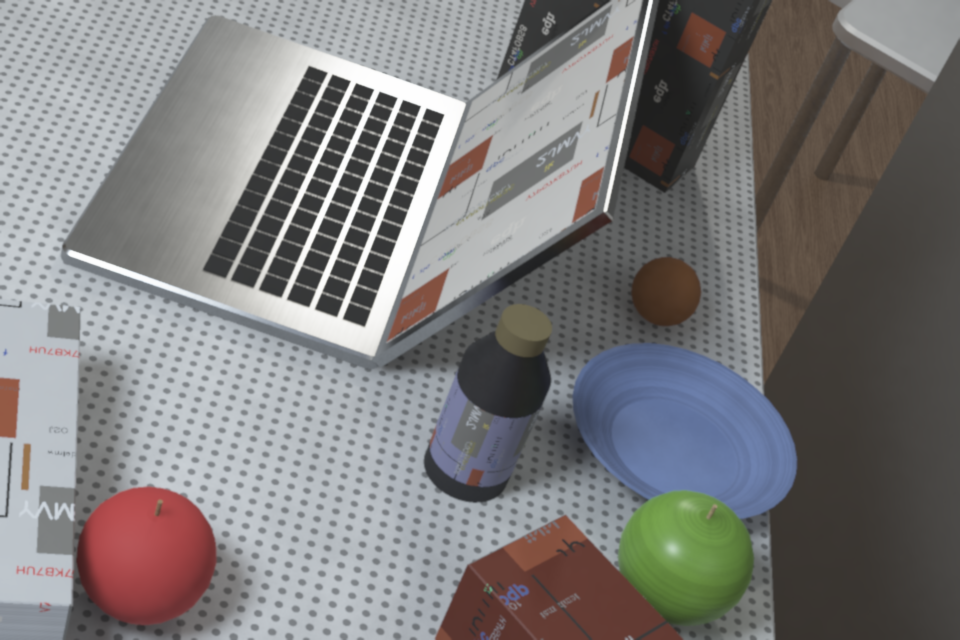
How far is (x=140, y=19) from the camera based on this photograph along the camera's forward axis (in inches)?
50.50

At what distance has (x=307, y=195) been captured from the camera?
116.3 centimetres

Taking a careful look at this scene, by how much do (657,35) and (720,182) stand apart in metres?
0.15

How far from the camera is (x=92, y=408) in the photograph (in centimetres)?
98.1

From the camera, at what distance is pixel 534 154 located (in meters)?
1.11

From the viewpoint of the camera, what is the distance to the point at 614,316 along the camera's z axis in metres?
1.18

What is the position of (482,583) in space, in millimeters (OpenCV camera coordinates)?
(1, 139, 881)

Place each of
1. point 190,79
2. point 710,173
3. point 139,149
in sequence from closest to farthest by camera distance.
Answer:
point 139,149, point 190,79, point 710,173

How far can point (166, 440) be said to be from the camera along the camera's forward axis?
979 millimetres

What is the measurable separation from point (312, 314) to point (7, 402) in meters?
0.24

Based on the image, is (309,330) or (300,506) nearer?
(300,506)

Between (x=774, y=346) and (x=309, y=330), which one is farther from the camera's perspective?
(x=774, y=346)

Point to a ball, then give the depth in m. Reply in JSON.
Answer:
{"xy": [666, 291], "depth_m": 1.156}

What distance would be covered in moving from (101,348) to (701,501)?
37.2cm

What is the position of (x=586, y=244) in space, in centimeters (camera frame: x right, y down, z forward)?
(7.9, -5.6, 123.6)

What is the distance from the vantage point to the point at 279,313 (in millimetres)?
1068

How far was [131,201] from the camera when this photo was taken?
1107mm

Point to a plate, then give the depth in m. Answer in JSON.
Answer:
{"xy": [683, 427], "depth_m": 1.112}

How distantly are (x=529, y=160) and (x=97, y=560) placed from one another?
416 mm
